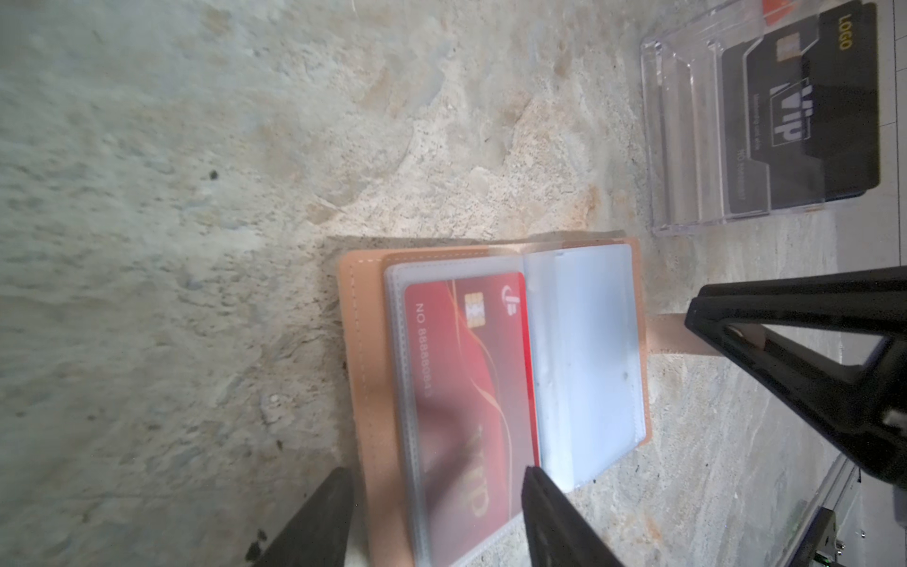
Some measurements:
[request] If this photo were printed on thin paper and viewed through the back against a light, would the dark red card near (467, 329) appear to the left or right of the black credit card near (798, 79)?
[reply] Right
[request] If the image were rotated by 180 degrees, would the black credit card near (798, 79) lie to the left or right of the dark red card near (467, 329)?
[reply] Left
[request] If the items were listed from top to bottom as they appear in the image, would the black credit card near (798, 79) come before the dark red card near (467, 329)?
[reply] Yes
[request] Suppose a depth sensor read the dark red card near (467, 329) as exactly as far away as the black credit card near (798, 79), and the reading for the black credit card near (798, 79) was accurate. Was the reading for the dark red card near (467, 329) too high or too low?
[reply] Too high
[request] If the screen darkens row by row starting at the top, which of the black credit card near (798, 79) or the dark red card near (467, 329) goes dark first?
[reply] The black credit card
